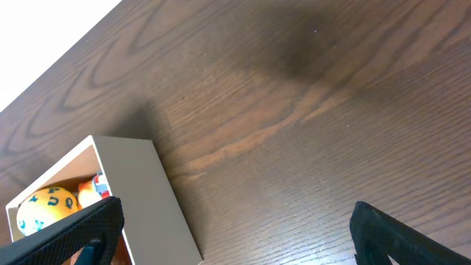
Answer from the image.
lens-to-yellow lettered ball located at (49, 205) distance ... 295 mm.
the yellow lettered ball located at (49, 205) horizontal side vs hand ... Left.
Hand cam up/down from the gripper axis for the box located at (159, 241) ... Down.
the box located at (159, 241) distance along gripper axis ... 116 mm.
gripper lateral delta to the box located at (159, 241) ... 83 mm to the left.
